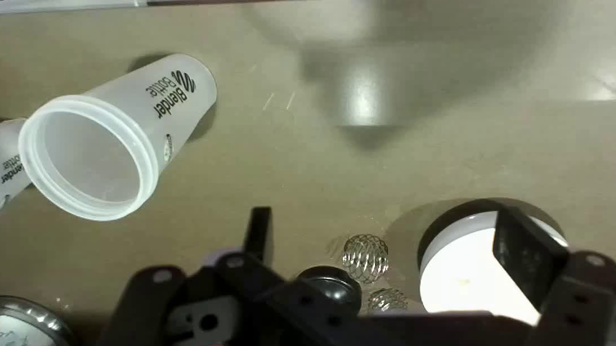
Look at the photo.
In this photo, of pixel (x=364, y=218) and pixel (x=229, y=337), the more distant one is pixel (x=364, y=218).
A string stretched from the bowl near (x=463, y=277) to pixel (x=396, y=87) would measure 217 mm.
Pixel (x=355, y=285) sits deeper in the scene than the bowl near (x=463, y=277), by 108 mm.
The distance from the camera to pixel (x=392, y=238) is 509 mm.
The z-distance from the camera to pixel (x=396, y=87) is 416 mm.
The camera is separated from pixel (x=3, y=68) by 464 mm.
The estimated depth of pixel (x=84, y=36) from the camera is 433 mm.
